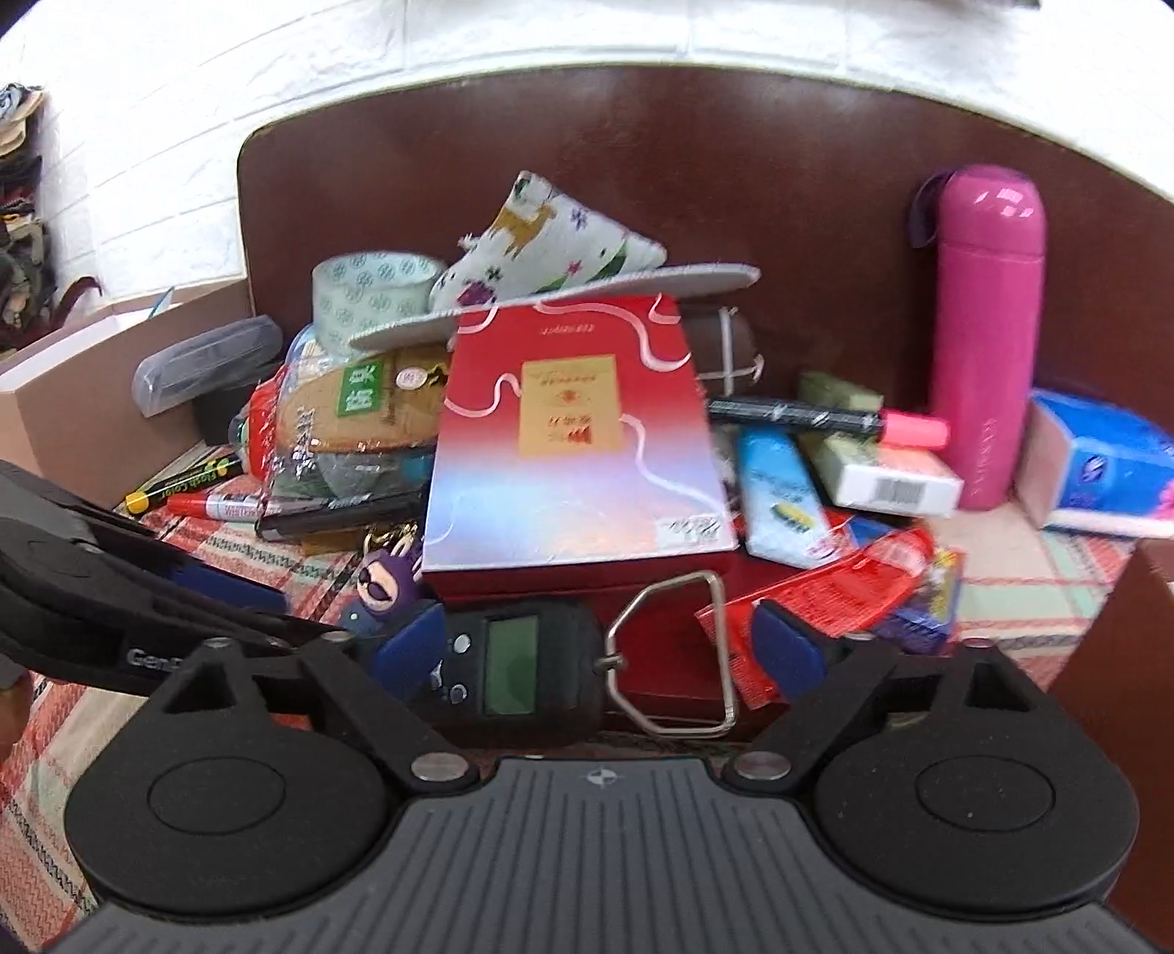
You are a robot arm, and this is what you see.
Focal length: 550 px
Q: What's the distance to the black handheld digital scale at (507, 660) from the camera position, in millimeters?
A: It's about 165 mm away.
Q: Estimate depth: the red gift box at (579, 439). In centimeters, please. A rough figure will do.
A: 20 cm.
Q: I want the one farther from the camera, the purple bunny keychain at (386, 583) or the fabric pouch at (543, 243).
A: The fabric pouch is further away.
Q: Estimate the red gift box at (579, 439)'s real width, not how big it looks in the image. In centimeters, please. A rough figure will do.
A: I'd put it at 10 cm.
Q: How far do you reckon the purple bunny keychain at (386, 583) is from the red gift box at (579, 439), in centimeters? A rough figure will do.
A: They're about 9 cm apart.
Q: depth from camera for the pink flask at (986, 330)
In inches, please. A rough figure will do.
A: Roughly 9 in.
